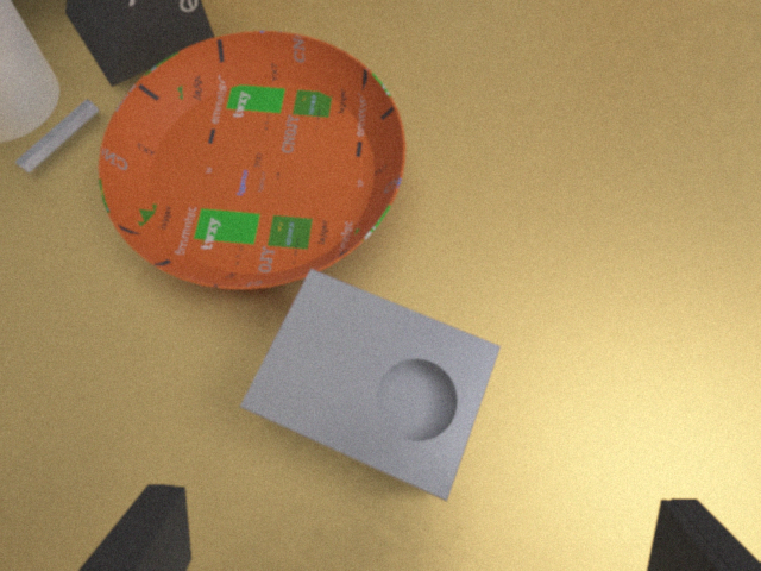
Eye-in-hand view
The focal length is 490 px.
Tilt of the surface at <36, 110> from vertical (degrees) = 8
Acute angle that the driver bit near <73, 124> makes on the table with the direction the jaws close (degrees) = 56
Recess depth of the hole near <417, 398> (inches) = 0.4
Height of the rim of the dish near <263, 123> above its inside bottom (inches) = 0.7
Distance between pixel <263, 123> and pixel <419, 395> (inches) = 5.9
